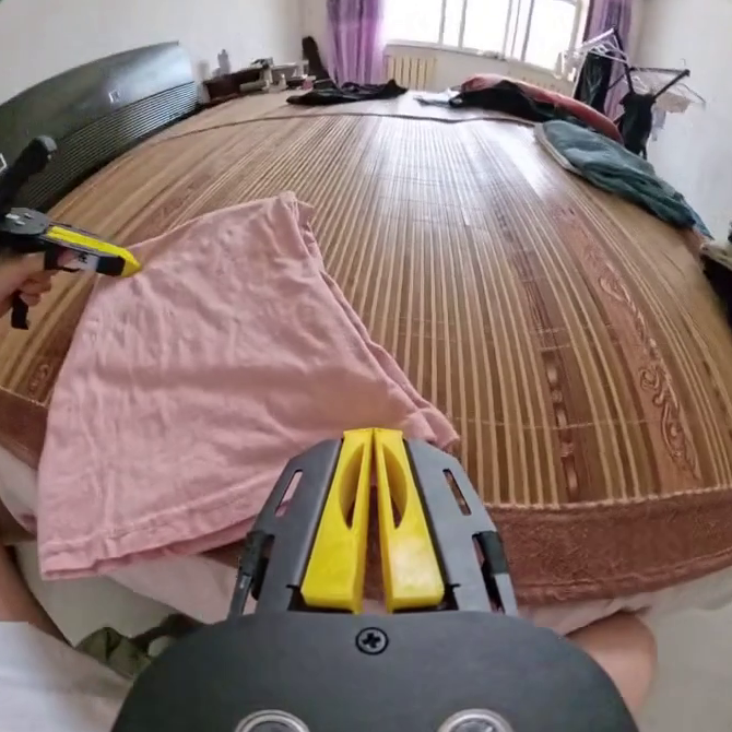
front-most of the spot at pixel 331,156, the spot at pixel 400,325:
the spot at pixel 400,325
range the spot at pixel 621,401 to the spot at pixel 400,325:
10.1 in
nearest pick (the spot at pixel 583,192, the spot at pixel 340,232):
the spot at pixel 340,232
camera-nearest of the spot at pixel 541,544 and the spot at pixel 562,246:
the spot at pixel 541,544
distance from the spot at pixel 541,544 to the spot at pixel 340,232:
18.7 in
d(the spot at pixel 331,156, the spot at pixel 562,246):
22.9 in
